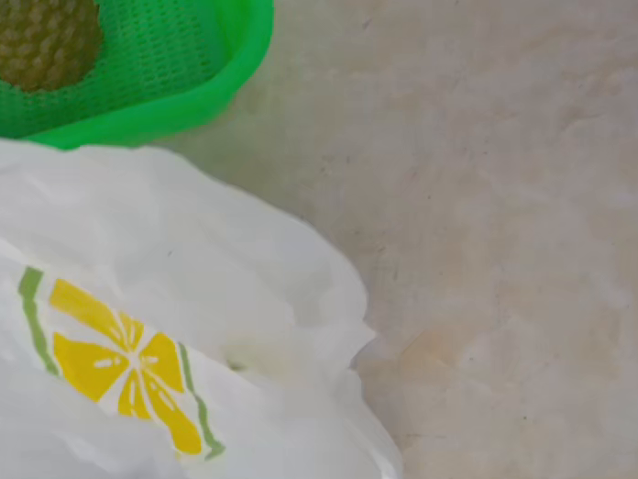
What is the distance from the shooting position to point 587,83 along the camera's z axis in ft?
1.50

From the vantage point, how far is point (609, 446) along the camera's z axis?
41.1 centimetres

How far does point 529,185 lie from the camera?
17.39 inches

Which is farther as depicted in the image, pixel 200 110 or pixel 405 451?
pixel 405 451

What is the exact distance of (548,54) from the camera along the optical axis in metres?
0.46

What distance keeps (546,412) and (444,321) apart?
69 millimetres

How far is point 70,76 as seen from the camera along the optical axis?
43.5cm

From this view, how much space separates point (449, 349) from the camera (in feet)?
1.38

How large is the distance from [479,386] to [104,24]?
1.177ft

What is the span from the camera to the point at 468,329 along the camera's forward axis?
42.2 cm

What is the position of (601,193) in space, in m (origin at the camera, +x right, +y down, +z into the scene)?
(0.166, -0.029, 0.442)

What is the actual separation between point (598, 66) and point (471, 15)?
8.4cm

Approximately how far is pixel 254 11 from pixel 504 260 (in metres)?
0.21

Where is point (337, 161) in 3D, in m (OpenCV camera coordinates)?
(0.009, -0.050, 0.444)

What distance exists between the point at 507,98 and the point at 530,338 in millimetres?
146

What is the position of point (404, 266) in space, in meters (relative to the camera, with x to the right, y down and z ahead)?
(0.049, 0.015, 0.429)

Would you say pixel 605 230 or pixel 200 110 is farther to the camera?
pixel 605 230

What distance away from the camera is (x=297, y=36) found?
46.5cm

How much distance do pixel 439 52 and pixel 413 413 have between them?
8.94 inches

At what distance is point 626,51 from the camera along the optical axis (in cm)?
46.3
